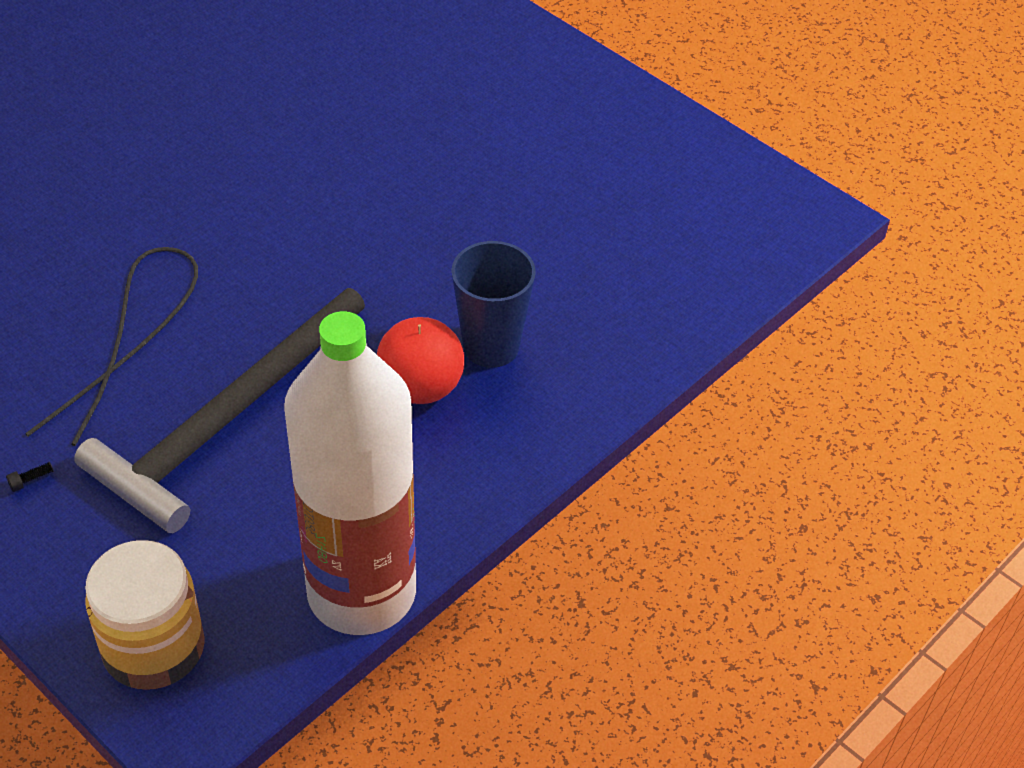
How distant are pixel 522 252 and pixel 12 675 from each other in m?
0.955

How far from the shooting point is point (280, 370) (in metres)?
1.428

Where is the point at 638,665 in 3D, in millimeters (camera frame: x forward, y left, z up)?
(2010, -157, -349)

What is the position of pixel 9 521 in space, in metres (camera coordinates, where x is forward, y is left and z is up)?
(1.338, 0.415, -0.113)

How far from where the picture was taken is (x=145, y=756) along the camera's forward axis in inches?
47.44

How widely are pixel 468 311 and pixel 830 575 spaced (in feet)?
2.921

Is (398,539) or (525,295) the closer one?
(398,539)

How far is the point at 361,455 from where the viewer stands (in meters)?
1.104

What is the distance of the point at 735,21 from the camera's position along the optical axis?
9.374 feet

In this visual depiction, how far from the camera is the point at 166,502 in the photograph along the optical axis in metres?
1.323

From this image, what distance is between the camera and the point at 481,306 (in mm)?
1388

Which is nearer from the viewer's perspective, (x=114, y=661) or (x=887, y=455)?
(x=114, y=661)

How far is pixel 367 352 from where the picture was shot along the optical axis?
1087 millimetres

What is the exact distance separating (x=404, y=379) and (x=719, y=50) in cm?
159.3

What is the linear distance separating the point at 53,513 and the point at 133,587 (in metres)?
0.193

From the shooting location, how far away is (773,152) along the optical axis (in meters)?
1.662

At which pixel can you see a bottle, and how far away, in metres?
[353,481], 1.125 metres

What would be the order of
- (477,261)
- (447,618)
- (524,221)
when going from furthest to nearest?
(447,618), (524,221), (477,261)
